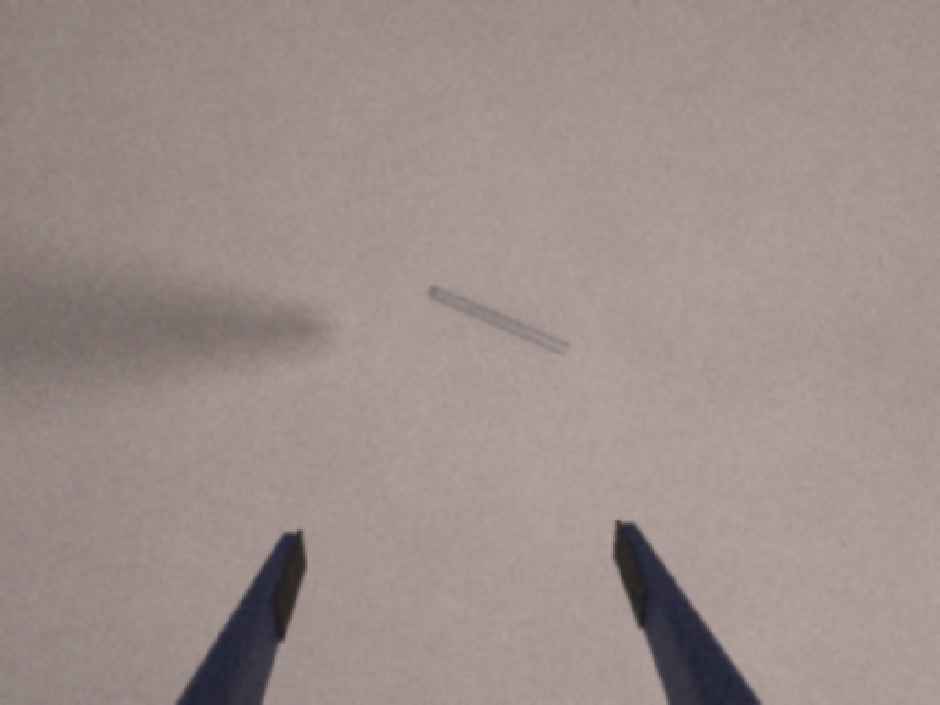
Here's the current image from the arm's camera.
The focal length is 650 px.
Up or down relative to the camera picture to get the arm pointing at the spot at pixel column 305, row 52? -> up
How far forward must the end effector still travel before its fingertips draw level with the driver bit? Spell it out. -> fourteen centimetres
Which of these is nearer to the robot's fingertips: the spot at pixel column 628, row 685 or the spot at pixel column 448, row 487? -> the spot at pixel column 448, row 487
Tell me the horizontal and vertical moves to align the end effector with the driver bit. Spell it out. -> right: two centimetres, up: one centimetre
For the spot at pixel column 305, row 52, what's the left/right correction for the gripper? Spell it out. -> left: six centimetres
